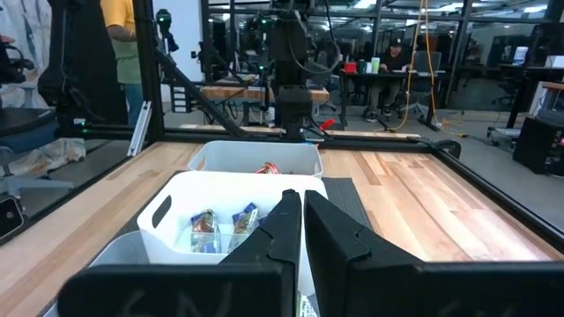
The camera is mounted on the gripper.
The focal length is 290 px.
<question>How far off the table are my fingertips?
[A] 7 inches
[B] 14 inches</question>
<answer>A</answer>
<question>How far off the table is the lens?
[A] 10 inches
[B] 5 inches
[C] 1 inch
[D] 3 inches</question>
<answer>A</answer>
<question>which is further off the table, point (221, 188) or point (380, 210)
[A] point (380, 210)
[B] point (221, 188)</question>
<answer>B</answer>
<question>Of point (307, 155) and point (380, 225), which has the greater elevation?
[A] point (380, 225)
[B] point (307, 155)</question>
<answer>B</answer>
